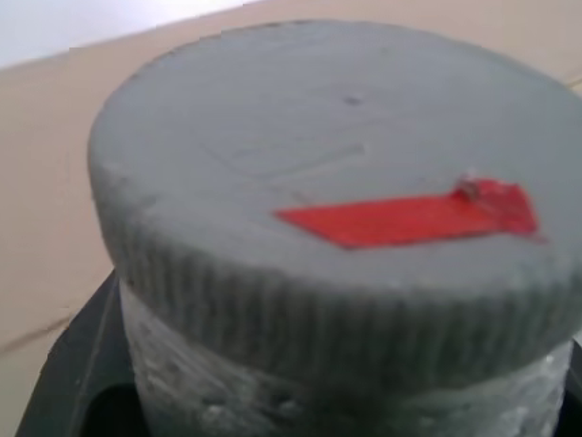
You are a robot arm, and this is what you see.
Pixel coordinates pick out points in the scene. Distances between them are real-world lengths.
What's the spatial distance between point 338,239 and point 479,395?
2.4 centimeters
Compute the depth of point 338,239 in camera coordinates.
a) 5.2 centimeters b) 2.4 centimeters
a
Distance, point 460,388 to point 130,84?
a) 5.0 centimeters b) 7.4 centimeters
a
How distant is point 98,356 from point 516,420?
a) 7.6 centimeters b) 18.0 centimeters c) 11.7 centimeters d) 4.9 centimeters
d
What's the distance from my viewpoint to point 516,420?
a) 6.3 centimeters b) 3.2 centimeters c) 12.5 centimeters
a
